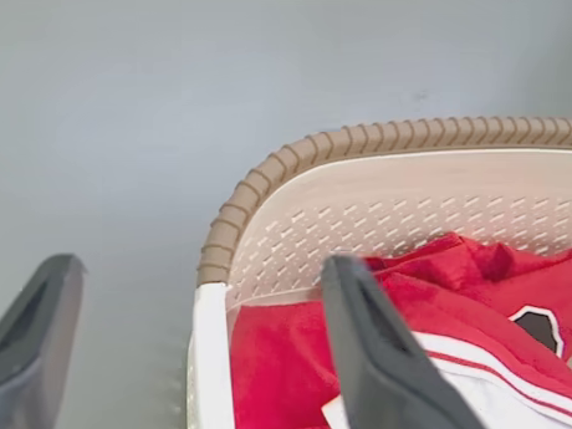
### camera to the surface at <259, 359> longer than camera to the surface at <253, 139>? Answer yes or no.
no

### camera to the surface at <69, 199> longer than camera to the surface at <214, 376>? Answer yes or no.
yes

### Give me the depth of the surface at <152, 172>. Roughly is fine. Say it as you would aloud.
fourteen inches

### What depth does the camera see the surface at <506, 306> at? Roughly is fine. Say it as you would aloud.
twelve inches

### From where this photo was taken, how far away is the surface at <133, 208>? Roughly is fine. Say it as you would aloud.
thirteen inches

